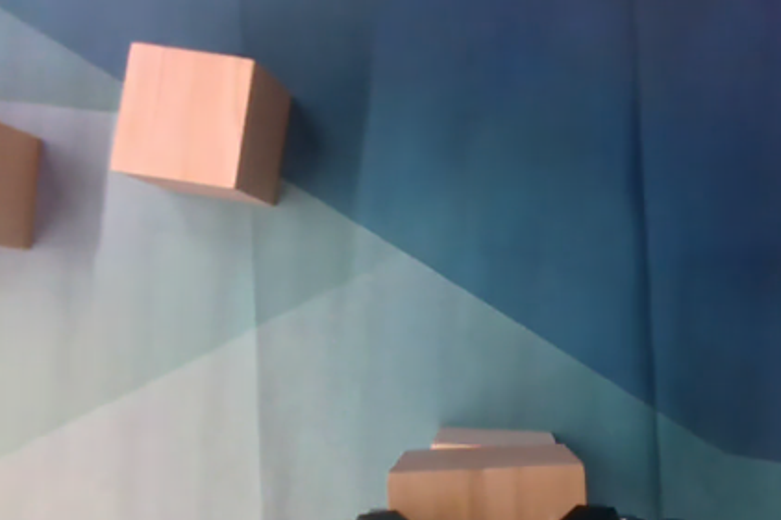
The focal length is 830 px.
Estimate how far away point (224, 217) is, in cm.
43.8
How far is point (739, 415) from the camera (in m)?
0.43
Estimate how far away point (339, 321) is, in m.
0.43
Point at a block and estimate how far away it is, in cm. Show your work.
Pixel: (206, 102)
Opposite edges: (119, 111), (284, 135)
Size in the image = sqrt((284 - 119)^2 + (135 - 111)^2) = 167 px
Actual size ≈ 7.7 cm
Distance from the camera = focal length * actual size / size in the image = 830 * 7.7 / 167 = 38.3 cm
